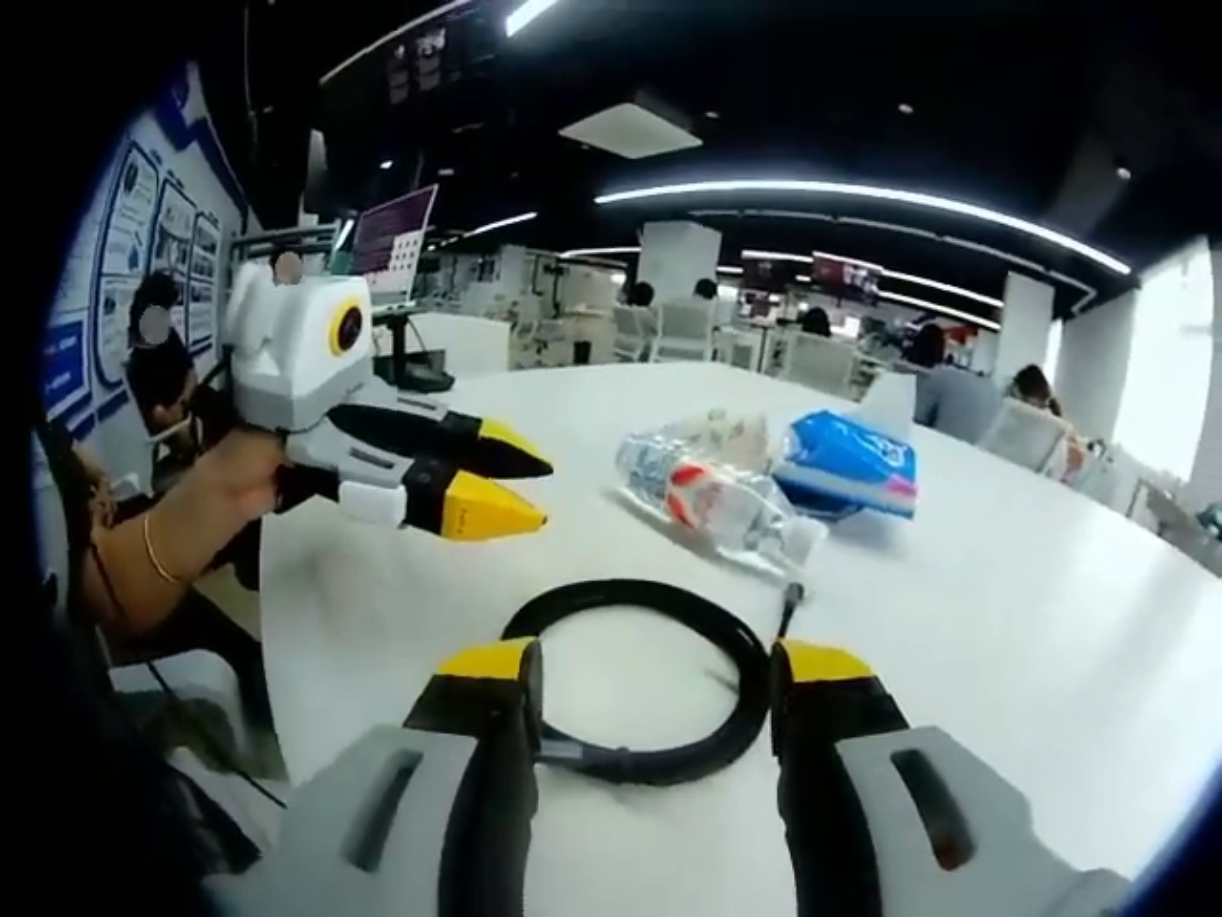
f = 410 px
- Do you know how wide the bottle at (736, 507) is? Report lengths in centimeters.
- About 5.3 centimeters, judging by the image.
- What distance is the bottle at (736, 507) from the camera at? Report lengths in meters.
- 0.269 meters or so.
